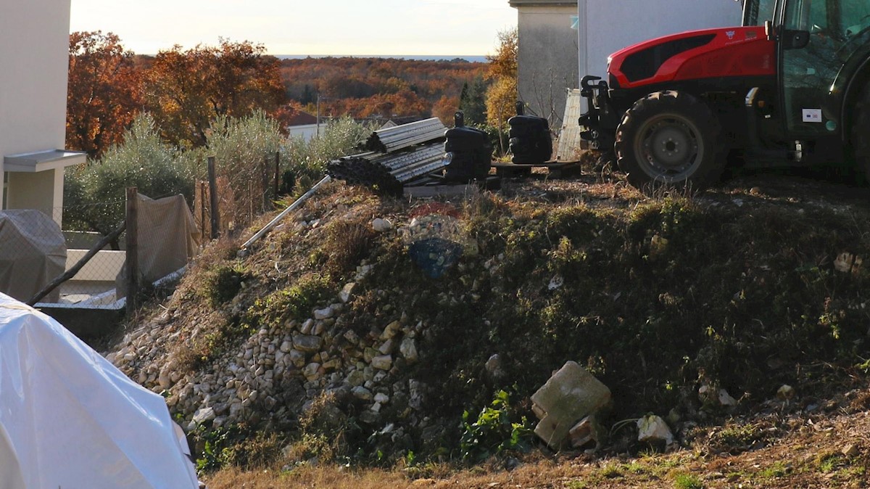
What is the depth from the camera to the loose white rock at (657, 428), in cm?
762.5
